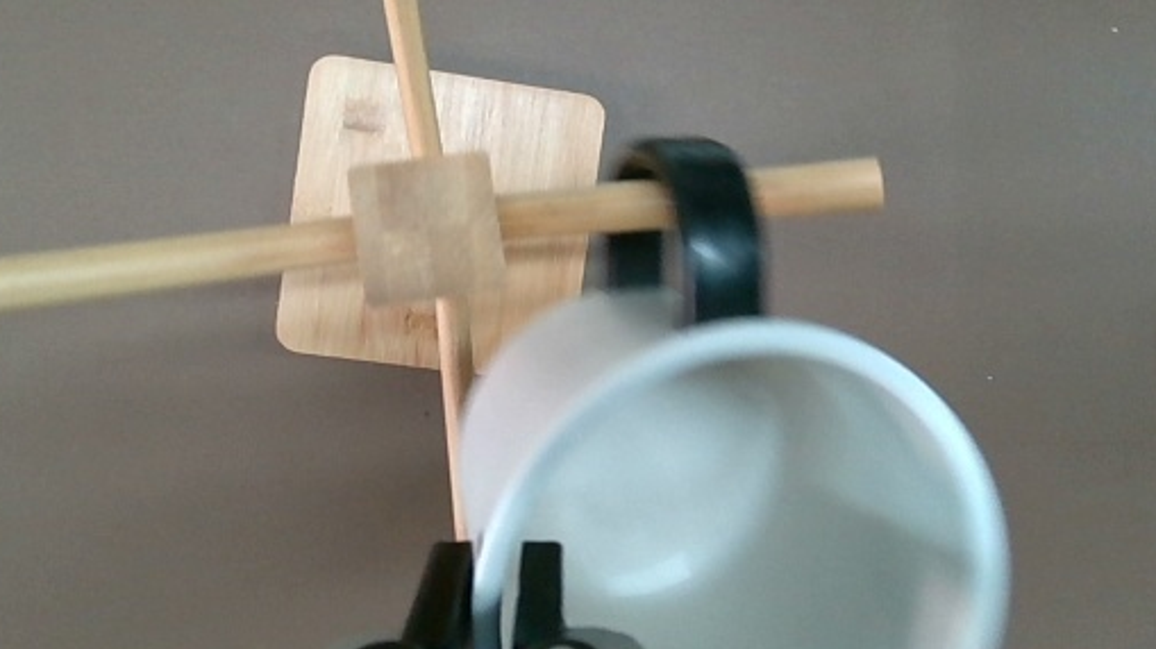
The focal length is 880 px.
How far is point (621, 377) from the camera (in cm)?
14.6
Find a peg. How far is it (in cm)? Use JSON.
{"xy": [164, 257], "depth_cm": 17.7}
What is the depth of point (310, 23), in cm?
47.3
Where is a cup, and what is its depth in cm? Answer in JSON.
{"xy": [730, 548], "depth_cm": 22.5}
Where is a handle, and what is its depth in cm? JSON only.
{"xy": [696, 218], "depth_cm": 15.5}
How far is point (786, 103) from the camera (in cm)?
50.4
